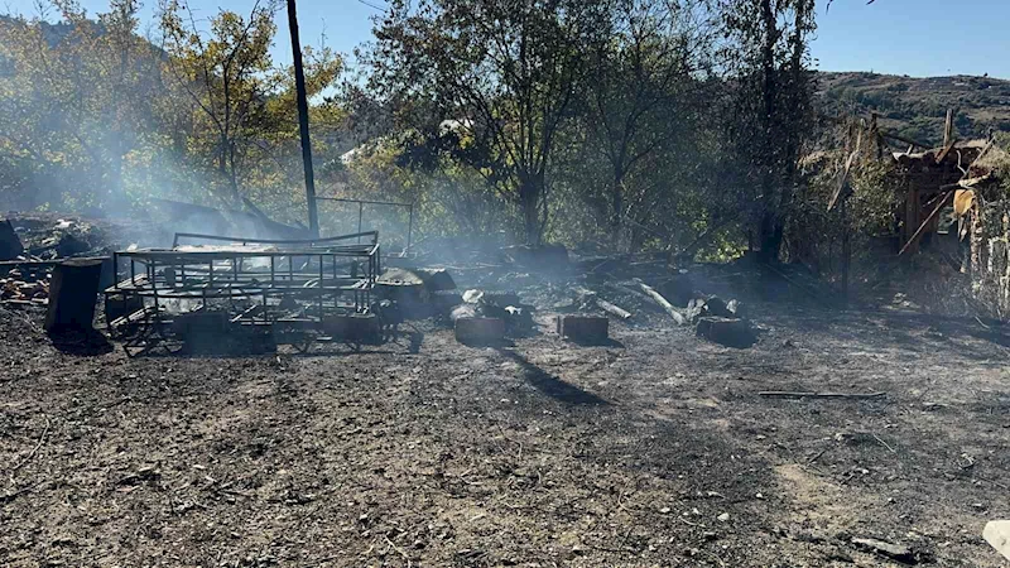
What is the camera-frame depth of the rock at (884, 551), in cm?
391.6
